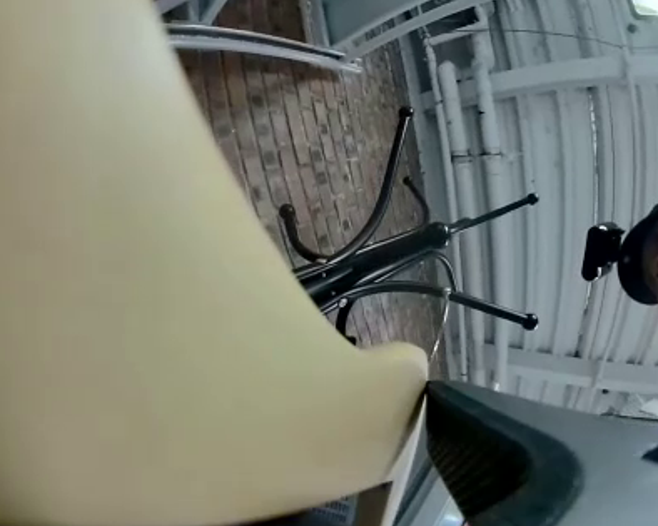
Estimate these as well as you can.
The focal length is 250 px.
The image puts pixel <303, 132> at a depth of 802 millimetres.
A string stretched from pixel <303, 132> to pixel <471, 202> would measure 894 millimetres.
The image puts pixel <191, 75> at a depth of 554 millimetres.
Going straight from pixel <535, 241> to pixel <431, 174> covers 809 millimetres.
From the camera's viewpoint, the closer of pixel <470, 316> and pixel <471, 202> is pixel <471, 202>.
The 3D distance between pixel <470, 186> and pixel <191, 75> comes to 1221 millimetres.
